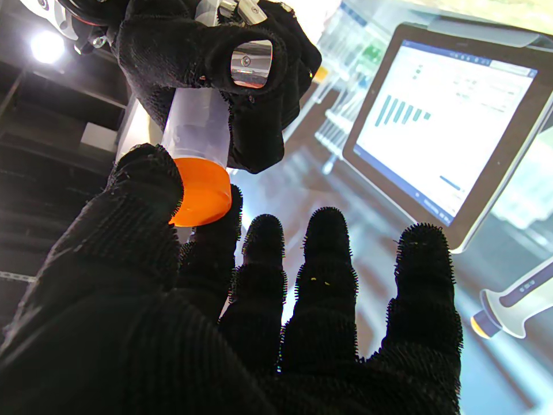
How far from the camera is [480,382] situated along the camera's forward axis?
542 millimetres

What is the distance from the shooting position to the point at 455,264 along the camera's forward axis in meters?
0.614

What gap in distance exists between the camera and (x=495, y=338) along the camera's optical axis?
54.1cm

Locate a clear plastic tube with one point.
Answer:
(197, 129)

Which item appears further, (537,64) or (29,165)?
(29,165)

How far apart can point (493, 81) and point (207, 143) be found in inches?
28.72

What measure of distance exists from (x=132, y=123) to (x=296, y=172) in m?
2.794

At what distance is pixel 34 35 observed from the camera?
3.480 metres

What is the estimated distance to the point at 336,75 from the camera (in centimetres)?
96.9

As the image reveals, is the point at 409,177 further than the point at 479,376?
Yes

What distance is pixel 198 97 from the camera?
0.125m

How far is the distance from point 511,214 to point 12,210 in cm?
329.9

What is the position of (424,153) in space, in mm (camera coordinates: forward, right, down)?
(718, 314, -117)

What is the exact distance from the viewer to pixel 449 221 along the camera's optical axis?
642mm

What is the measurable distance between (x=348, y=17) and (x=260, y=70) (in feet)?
3.476

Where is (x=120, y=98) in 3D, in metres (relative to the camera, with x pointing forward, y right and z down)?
(3.809, -1.991, -1.398)

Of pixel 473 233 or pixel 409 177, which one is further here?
pixel 409 177

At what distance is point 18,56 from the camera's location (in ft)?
11.258
